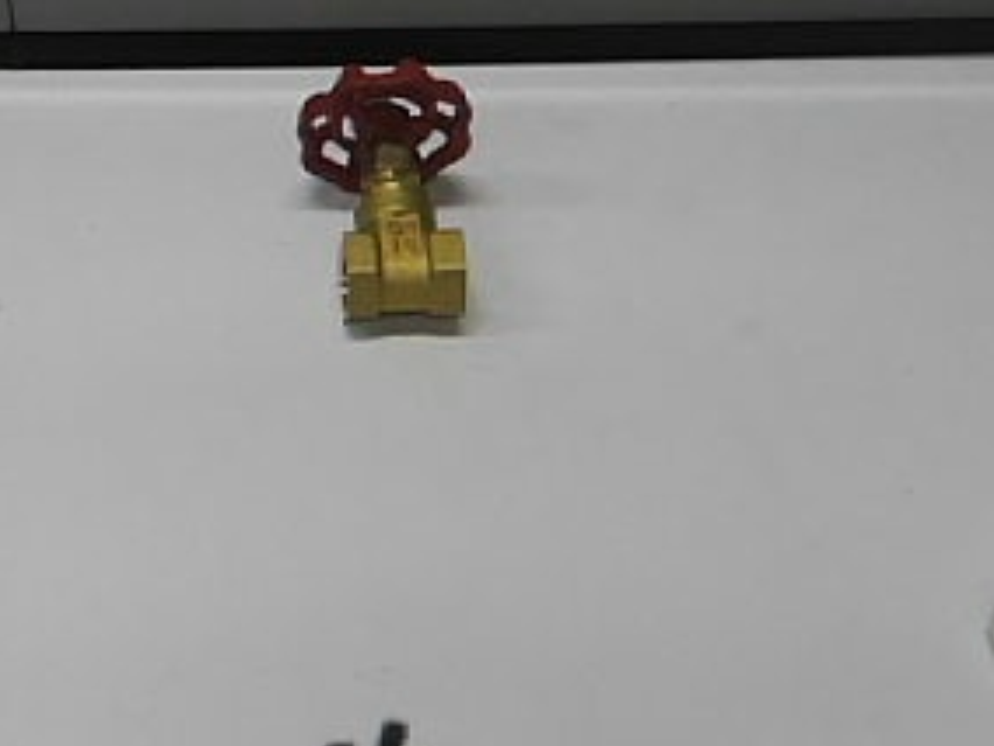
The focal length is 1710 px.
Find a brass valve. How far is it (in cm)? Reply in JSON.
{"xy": [390, 124], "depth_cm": 50.0}
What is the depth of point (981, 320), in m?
0.497
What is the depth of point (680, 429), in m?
0.462
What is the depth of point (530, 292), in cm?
49.9
